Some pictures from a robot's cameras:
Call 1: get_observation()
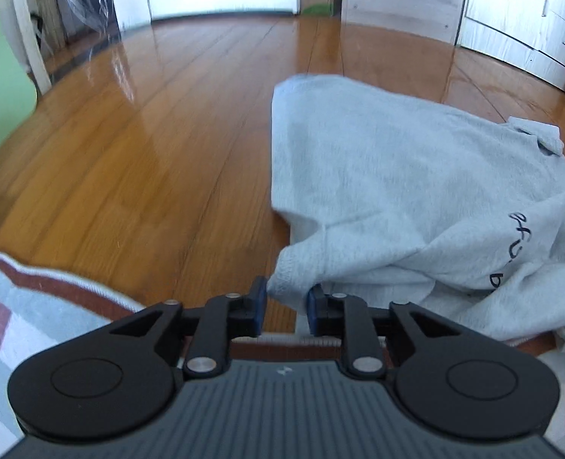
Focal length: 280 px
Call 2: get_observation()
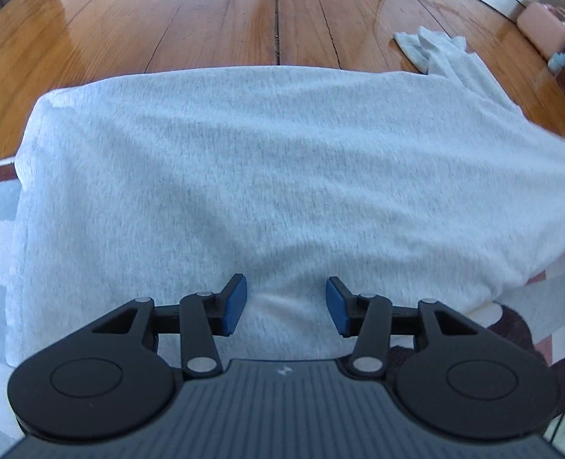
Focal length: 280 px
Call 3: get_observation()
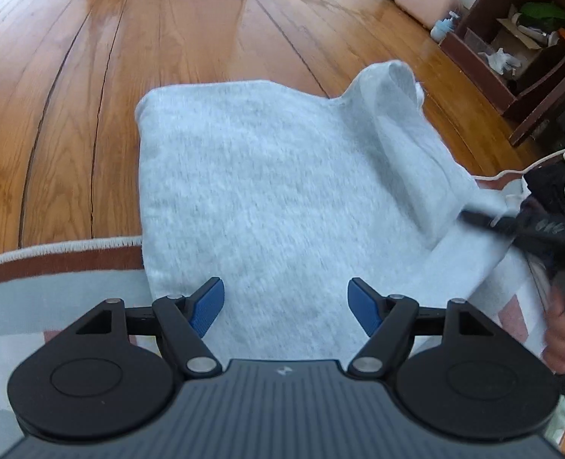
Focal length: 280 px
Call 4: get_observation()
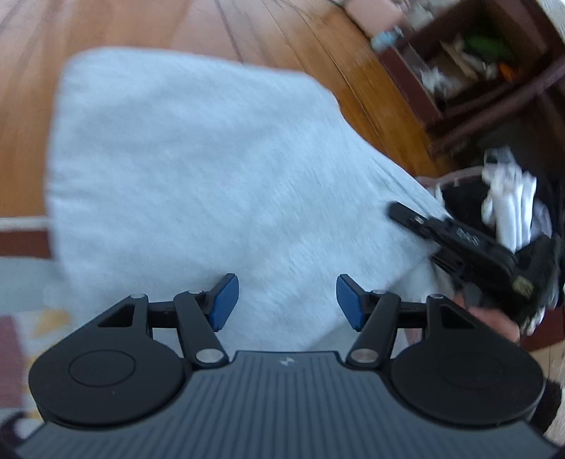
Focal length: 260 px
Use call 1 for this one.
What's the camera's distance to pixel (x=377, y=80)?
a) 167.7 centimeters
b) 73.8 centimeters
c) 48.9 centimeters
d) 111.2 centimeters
c
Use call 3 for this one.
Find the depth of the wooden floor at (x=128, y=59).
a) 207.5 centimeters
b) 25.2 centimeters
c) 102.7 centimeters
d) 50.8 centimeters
b
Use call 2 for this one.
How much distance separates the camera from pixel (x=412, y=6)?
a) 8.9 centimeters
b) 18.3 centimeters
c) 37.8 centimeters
c
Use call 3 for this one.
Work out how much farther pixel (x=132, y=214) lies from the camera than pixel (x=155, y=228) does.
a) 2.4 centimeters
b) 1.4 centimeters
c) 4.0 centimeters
a
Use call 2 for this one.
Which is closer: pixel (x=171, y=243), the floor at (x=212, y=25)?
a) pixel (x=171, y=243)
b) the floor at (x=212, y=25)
a
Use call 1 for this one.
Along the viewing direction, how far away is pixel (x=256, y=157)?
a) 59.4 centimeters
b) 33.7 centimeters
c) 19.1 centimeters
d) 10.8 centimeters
b
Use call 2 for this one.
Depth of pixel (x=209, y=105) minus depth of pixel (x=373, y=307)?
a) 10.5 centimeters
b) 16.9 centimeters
a
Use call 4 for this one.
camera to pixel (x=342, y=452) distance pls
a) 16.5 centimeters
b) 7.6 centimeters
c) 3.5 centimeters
c
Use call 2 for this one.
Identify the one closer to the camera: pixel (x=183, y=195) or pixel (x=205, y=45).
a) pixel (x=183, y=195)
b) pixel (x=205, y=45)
a
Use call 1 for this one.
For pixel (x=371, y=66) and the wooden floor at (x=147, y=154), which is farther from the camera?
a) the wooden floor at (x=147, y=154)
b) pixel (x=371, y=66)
b
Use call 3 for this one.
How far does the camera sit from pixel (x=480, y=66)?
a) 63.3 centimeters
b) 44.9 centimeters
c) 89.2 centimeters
a
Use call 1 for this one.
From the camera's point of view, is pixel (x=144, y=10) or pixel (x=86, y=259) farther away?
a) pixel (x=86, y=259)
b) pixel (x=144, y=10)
b
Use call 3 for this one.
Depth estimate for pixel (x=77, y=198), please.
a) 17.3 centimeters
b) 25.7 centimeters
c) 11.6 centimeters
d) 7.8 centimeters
a
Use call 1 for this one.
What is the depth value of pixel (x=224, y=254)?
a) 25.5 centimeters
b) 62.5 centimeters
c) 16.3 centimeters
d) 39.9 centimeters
a
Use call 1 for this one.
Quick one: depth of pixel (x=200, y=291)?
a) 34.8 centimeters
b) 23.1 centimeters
b
